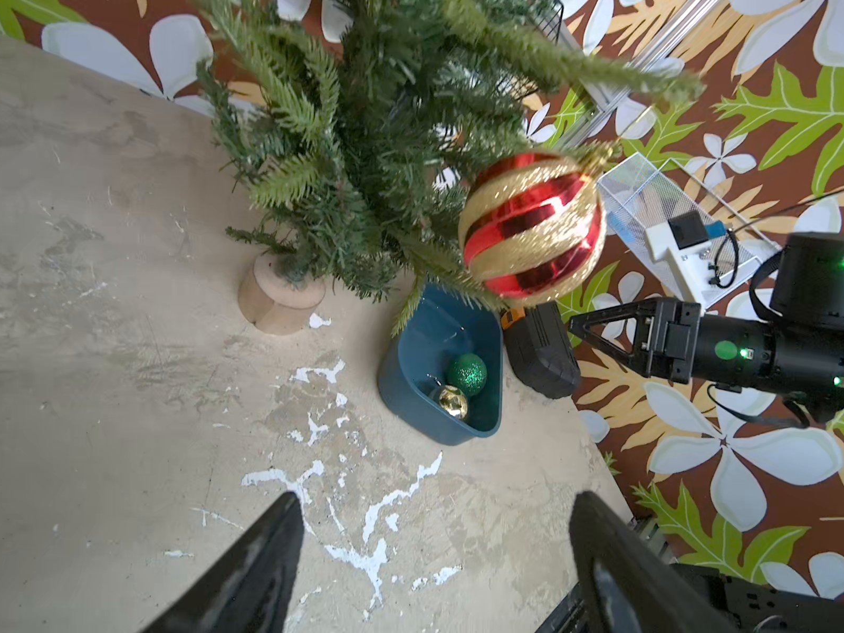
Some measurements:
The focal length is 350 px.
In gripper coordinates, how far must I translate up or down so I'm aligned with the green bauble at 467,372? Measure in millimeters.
down 204mm
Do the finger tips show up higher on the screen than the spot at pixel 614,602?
yes
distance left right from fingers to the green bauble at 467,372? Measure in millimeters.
right 39mm
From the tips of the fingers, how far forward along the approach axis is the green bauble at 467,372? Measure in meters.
0.342m
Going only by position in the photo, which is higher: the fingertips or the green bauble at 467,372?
the green bauble at 467,372
